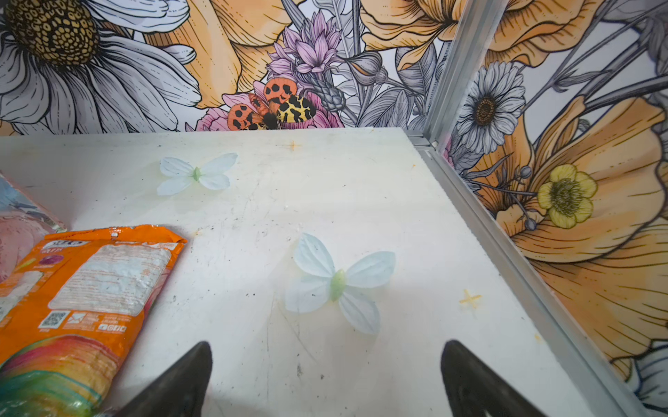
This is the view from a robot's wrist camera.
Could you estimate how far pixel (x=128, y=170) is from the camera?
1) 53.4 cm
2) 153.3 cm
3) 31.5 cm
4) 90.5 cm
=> 3)
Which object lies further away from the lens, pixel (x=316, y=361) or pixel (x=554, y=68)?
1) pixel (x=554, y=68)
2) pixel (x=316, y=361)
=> 1)
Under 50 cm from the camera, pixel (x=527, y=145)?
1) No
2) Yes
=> 2)
